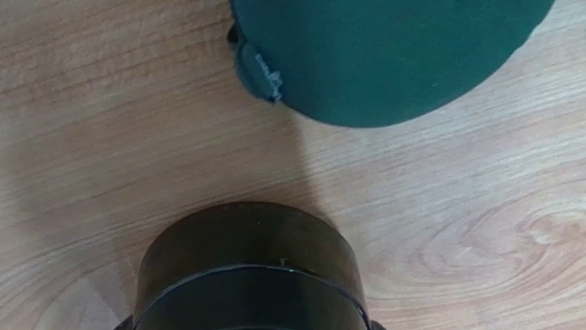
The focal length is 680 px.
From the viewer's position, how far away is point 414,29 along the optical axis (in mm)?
109

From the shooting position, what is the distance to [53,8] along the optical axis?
0.343ft

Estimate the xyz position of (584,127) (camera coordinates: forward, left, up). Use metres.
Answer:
(0.135, -0.056, 0.007)

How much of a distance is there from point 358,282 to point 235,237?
28 millimetres

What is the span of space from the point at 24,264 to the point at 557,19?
0.354ft

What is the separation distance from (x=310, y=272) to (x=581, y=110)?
60 millimetres

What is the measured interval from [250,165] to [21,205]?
0.043 metres

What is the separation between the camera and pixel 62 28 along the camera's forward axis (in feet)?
0.349

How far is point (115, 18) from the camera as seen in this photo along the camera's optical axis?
107mm

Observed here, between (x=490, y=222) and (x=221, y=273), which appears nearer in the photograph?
(x=221, y=273)

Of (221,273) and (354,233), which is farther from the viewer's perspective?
(354,233)

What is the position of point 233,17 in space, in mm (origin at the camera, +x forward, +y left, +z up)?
(102, 9, 21)

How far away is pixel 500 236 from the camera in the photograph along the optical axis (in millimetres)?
149

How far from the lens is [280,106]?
0.398 ft

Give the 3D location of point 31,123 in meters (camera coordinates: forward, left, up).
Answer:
(0.115, 0.044, 0.007)

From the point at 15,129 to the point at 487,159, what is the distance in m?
0.088

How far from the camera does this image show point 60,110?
0.374ft

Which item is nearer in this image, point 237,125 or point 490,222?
point 237,125

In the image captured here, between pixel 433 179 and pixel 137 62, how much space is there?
2.43 inches

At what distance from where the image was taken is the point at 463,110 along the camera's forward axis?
12.8 centimetres

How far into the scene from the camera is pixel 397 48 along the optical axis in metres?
0.110
